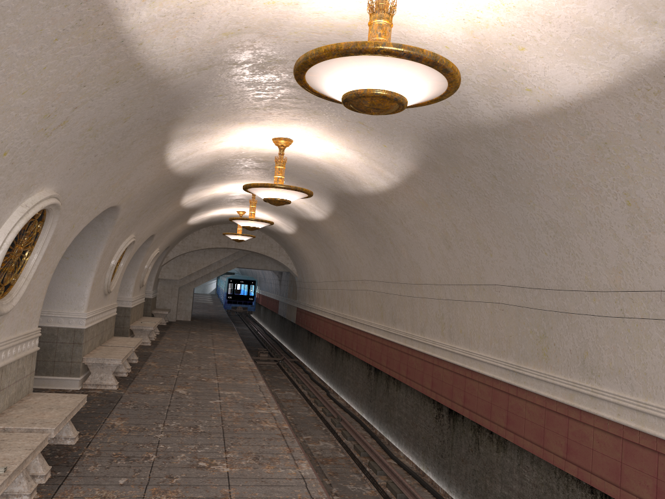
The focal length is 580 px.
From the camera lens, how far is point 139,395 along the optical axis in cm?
917

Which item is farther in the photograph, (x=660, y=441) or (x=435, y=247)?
(x=435, y=247)

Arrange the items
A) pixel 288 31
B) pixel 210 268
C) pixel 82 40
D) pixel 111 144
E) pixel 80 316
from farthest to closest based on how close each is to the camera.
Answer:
pixel 210 268, pixel 80 316, pixel 111 144, pixel 288 31, pixel 82 40

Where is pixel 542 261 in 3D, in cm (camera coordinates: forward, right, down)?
(613, 224, 13)

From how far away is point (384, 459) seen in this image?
9.53 metres

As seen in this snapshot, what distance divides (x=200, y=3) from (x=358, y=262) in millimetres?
9876

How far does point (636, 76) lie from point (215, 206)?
13237 mm

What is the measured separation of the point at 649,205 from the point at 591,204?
616mm

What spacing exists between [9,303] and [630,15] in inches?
211

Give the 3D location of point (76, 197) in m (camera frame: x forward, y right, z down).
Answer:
(6.05, -2.68, -0.55)

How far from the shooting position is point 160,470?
5.82 meters

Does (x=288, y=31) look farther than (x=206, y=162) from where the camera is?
No

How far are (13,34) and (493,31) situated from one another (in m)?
3.02

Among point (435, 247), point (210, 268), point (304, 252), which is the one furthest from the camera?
point (210, 268)

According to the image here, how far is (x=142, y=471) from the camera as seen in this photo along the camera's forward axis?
5.74 metres

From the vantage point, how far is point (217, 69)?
5.08 meters

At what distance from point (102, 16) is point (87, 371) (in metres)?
7.92

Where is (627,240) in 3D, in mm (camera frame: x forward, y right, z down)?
(4814, 2467, -73)

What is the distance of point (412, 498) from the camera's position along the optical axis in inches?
320

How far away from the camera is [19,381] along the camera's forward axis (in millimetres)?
6111

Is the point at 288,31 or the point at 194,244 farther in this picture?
the point at 194,244

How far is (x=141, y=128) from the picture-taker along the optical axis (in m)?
5.80

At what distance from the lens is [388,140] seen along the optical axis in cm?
703
